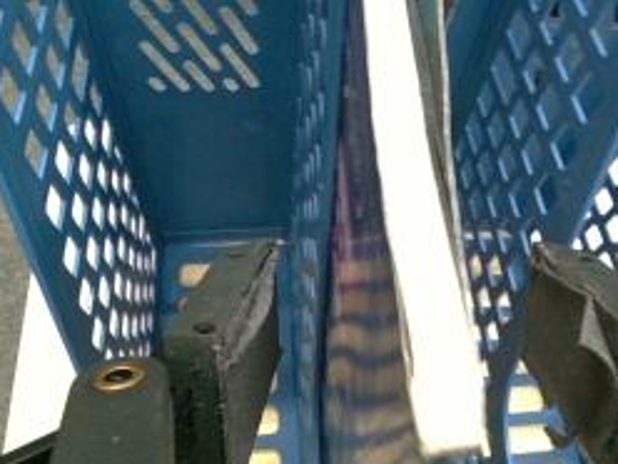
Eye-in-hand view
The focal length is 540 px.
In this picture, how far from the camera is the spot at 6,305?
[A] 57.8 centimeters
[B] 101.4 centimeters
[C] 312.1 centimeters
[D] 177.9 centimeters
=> B
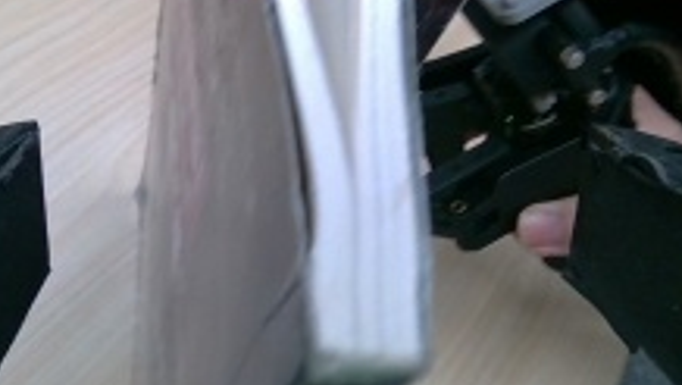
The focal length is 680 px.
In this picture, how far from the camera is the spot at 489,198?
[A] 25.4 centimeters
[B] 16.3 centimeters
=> A
